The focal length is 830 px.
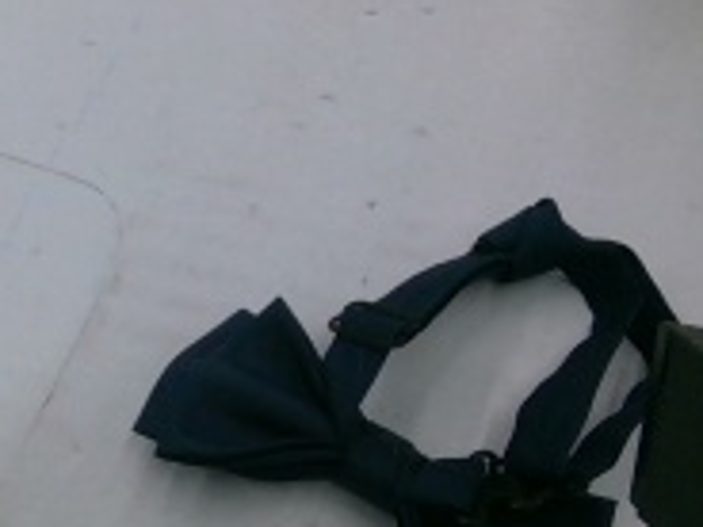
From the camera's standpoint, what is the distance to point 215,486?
0.206 metres

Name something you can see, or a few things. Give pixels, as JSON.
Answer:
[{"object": "bow tie", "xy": [406, 479]}]

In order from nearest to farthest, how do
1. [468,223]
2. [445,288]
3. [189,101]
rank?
[445,288] < [468,223] < [189,101]

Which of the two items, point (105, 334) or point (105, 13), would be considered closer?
point (105, 334)

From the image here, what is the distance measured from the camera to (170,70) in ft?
0.926

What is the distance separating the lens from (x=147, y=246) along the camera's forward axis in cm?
24.4

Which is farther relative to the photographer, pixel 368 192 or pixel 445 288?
pixel 368 192

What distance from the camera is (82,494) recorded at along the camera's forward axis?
0.203 m

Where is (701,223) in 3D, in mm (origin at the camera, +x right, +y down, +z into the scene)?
(98, -11, 257)

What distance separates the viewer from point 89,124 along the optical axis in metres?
0.269

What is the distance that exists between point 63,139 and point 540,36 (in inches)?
6.42

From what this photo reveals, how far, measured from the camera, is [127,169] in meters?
0.259

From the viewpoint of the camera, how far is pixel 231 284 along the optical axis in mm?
239

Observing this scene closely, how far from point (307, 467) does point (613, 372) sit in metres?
0.084

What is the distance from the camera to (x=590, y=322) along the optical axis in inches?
9.35

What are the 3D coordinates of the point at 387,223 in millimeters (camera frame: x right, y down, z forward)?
(10, -12, 253)

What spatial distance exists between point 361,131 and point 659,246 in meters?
0.094
